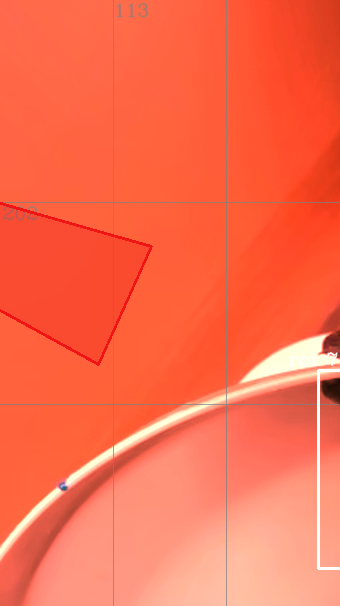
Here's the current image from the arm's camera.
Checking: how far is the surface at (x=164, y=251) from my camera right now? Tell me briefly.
Close to 63.0 centimetres.
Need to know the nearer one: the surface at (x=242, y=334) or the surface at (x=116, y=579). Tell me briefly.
The surface at (x=116, y=579), by the look of it.
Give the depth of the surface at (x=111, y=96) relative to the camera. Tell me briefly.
Somewhere near 57.4 centimetres.
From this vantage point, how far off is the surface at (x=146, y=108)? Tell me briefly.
Depth: 60.2 centimetres.
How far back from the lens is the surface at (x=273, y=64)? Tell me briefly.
Around 72.0 centimetres.
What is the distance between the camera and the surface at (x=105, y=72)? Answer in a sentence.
It's 56.7 centimetres away.
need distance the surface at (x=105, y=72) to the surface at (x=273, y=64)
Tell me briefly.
approx 27.2 centimetres
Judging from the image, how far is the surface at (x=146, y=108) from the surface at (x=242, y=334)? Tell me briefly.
Best guess: 28.4 centimetres.
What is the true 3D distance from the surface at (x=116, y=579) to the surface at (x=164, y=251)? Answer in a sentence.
That's roughly 53.2 centimetres.
